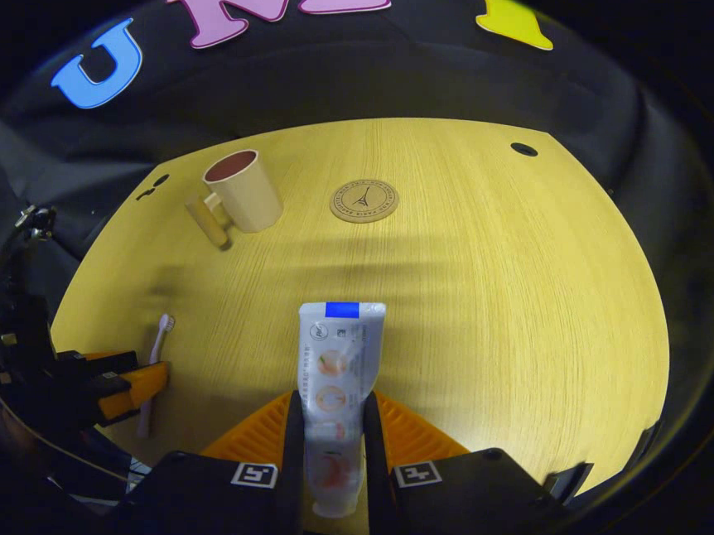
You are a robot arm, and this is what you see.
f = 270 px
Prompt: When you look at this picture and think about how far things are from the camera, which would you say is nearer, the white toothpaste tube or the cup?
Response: white toothpaste tube

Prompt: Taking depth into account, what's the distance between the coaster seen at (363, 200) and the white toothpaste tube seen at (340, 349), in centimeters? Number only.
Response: 26.3

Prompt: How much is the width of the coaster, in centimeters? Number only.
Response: 8.8

